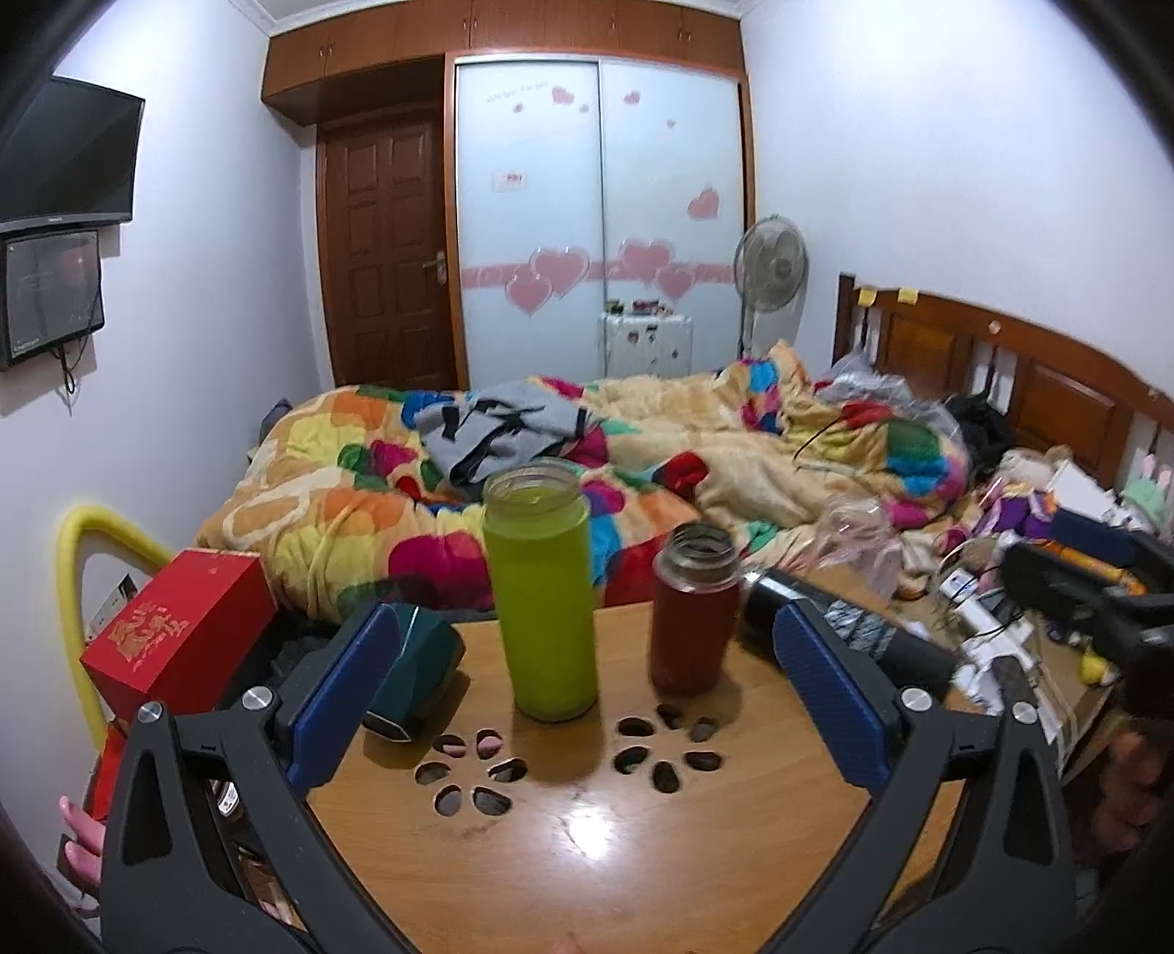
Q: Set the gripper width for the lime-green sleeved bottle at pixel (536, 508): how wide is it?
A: roughly 5.8 cm
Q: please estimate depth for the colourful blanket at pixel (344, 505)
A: roughly 56.8 cm
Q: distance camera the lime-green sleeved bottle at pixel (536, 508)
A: roughly 23.3 cm
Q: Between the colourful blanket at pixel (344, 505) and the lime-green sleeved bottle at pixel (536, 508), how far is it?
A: roughly 46.1 cm
